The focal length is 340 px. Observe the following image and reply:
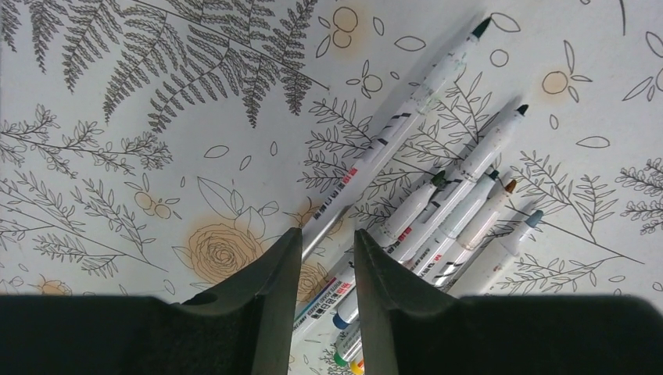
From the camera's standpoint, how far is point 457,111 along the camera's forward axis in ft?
0.419

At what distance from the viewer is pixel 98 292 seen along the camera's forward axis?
7.80 inches

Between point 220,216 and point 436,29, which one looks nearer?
point 436,29

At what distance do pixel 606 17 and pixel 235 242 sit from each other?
0.172 m

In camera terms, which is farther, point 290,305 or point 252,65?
point 252,65

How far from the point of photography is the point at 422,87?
12.6 cm

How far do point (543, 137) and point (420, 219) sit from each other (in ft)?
0.186

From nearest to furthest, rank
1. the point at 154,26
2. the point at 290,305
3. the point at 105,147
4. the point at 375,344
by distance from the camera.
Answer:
1. the point at 375,344
2. the point at 290,305
3. the point at 154,26
4. the point at 105,147

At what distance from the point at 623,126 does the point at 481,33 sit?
6.5 centimetres

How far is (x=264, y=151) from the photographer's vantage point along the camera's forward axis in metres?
0.145

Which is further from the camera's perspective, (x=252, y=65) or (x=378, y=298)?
(x=252, y=65)

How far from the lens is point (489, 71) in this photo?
12.1 cm

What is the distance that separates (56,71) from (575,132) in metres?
0.211

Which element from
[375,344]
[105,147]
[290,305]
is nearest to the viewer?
[375,344]

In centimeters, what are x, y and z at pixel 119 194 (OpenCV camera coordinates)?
(-10.5, 0.2, 16.5)

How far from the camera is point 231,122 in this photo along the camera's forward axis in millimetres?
141

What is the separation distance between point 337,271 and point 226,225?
0.059 meters

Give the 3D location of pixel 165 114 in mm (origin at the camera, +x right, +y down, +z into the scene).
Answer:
(-72, -32, 143)

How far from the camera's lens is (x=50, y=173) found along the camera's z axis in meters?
0.164

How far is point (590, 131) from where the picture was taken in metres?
0.125

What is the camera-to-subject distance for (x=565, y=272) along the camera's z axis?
15.3 cm

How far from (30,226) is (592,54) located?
0.271 m

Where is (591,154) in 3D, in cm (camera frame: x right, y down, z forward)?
(10.0, -1.4, 12.9)
